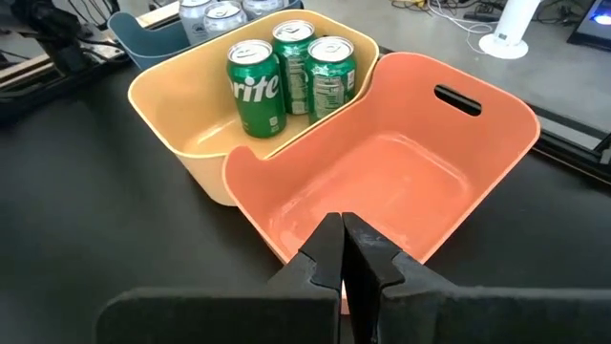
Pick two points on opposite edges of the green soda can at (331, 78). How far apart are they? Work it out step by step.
Real size ≈ 5.5 cm
Endpoints: (308, 81), (354, 77)
Apparent size = √((354 - 308)² + (81 - 77)²) = 46 px
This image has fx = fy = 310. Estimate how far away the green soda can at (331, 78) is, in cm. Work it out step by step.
Distance from the camera = focal length · real size / apparent size = 310 · 5.5 / 46 = 37.1 cm
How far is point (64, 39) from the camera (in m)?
0.53
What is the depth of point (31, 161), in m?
0.45
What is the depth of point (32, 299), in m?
0.33
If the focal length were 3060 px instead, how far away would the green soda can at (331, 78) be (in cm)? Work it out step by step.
Distance from the camera = focal length · real size / apparent size = 3060 · 5.5 / 46 = 365.9 cm
